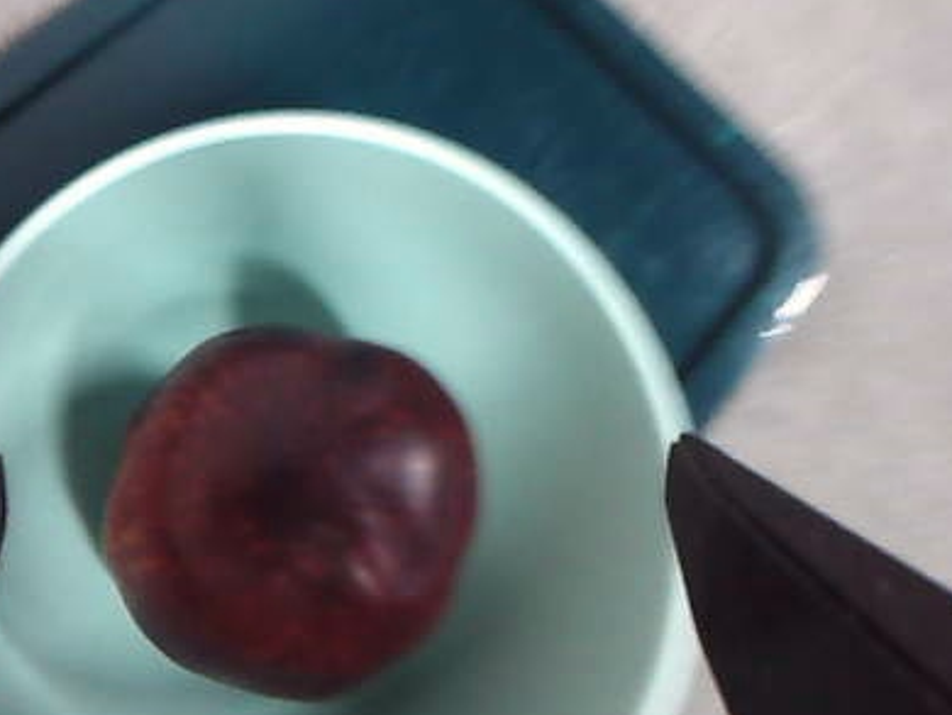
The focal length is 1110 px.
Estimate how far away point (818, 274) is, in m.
0.273
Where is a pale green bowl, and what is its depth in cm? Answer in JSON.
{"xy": [548, 328], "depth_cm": 20.8}
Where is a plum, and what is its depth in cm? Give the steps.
Position in the image: (294, 511)
Opposite edges: (119, 458), (463, 562)
Span in the image = sqrt((463 - 119)^2 + (562 - 458)^2) = 359 px
Physical span ≈ 6.2 cm
Distance from the camera = focal length * physical span / span in the image = 1110 * 6.2 / 359 = 19.2 cm
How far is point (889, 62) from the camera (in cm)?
30.2
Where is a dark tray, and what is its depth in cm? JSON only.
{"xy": [518, 69], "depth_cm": 27.4}
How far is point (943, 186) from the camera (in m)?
0.291
